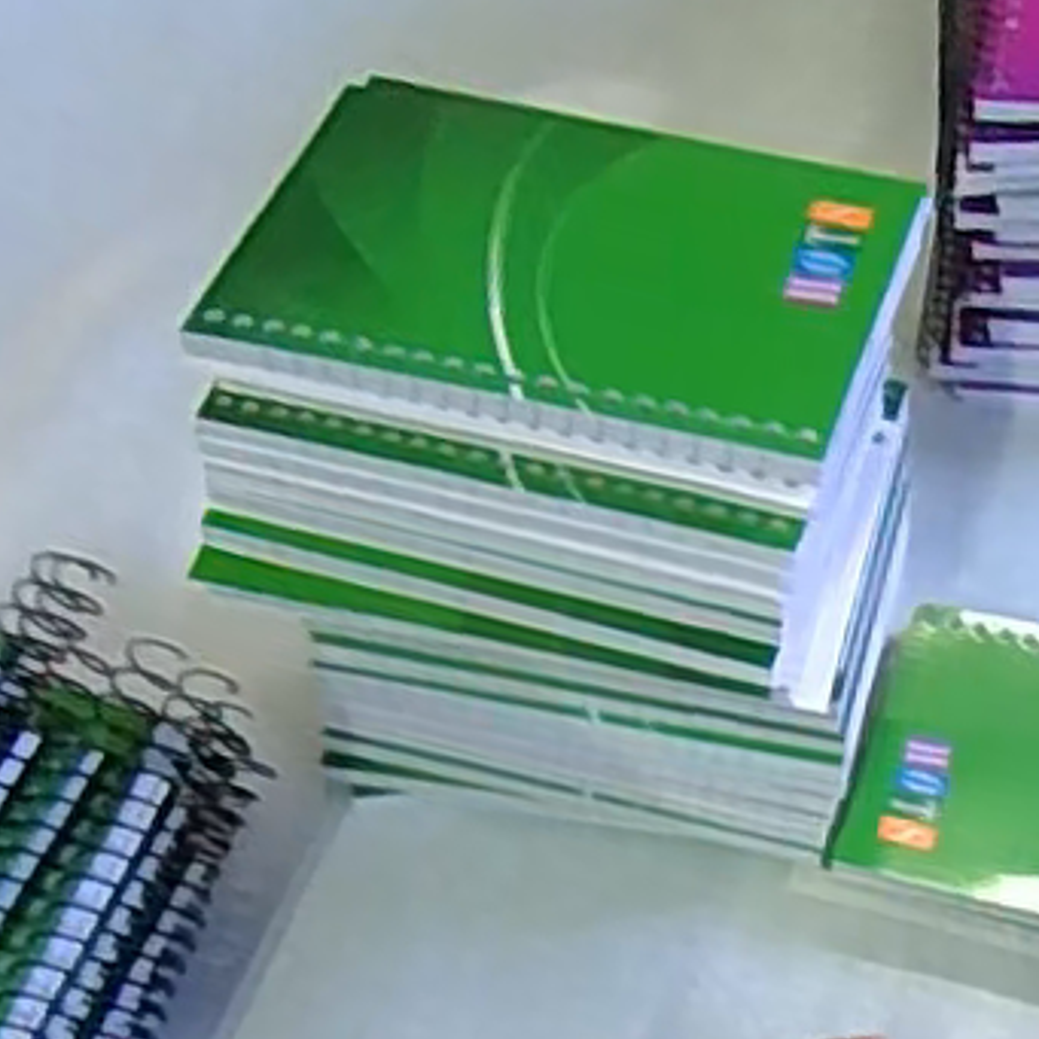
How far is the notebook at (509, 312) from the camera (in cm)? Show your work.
Edge pixels: (258, 210), (890, 349)
Real span ~ 12.9 cm
Span in pixels = sqrt((890 - 258)**2 + (349 - 210)**2) = 647 px
Focal length ~ 1730 px
Distance = focal length * real span / span in pixels = 1730 * 12.9 / 647 = 34.5 cm
